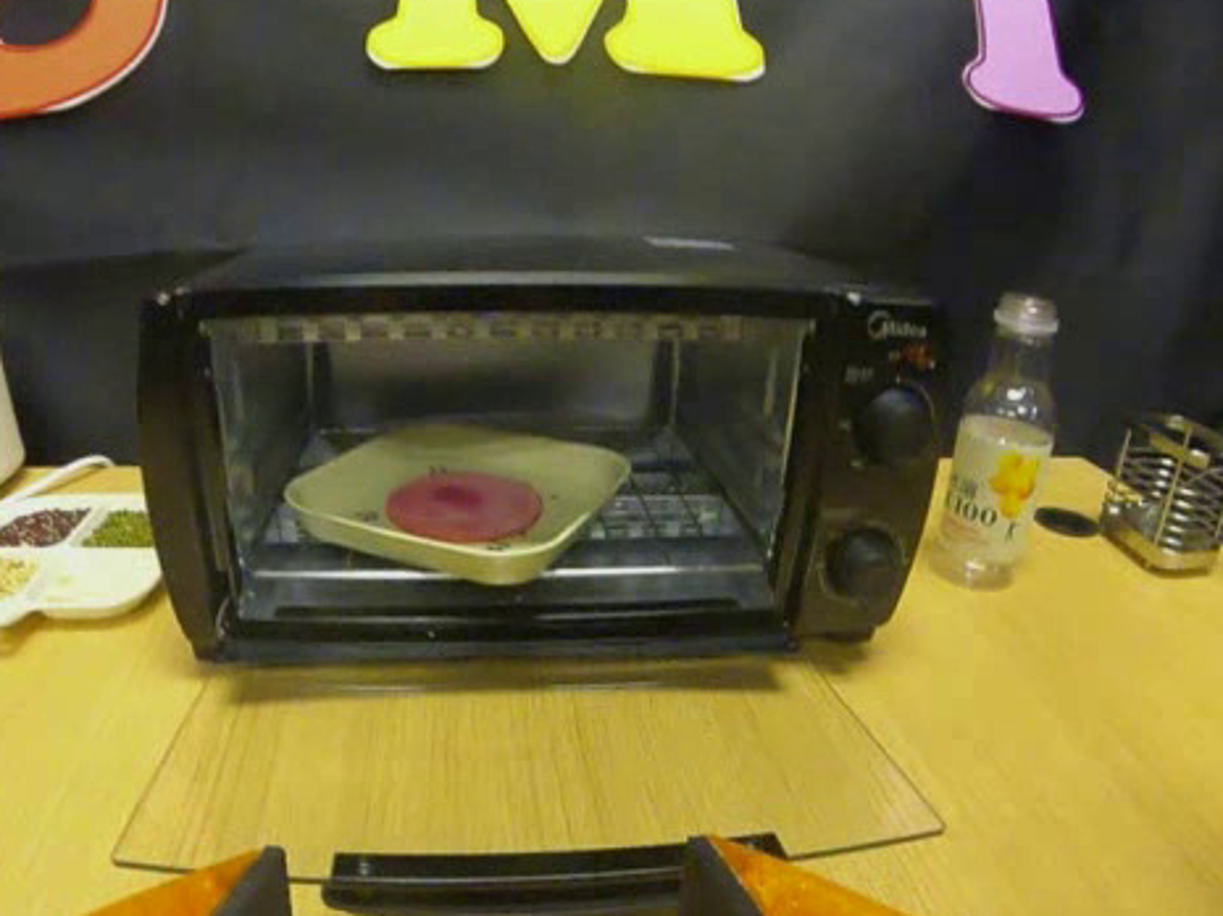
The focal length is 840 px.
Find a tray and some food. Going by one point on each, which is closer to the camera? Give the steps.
Tray: pixel (574, 469), depth ≈ 43.6 cm
Food: pixel (469, 509), depth ≈ 39.5 cm
Depths: 39.5 < 43.6
Answer: food
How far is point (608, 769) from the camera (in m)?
0.31
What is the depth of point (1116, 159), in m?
0.62
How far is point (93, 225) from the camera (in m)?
0.60
